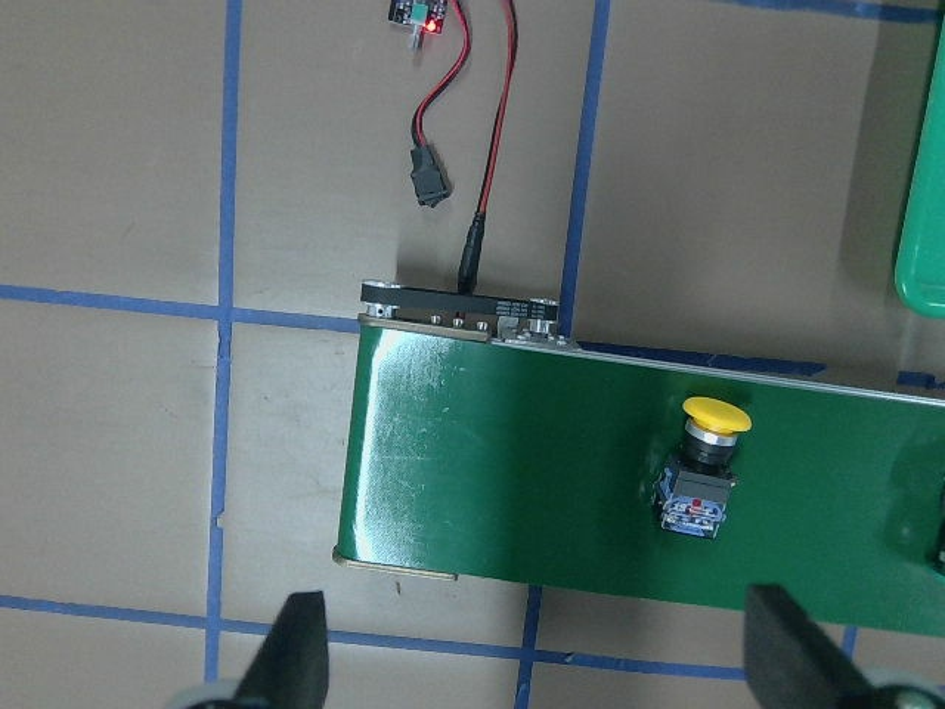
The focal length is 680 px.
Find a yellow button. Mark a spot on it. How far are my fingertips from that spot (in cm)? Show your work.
Where the fingertips would meet: at (529, 602), depth ~ 16.0 cm
Yellow button: at (716, 417), depth ~ 38.9 cm
Forward = object depth - fingertip depth = 38.9 - 16.0 = 22.9 cm
Right of the fingertips ~ 12.4 cm
Down from the fingertips ~ -2.3 cm
Distance = sqrt(forward**2 + right**2 + down**2) = sqrt(22.9**2 + 12.4**2 + (-2.3)**2) = 26.1 cm
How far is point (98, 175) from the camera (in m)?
0.467
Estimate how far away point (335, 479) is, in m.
0.501
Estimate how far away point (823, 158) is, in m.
0.458
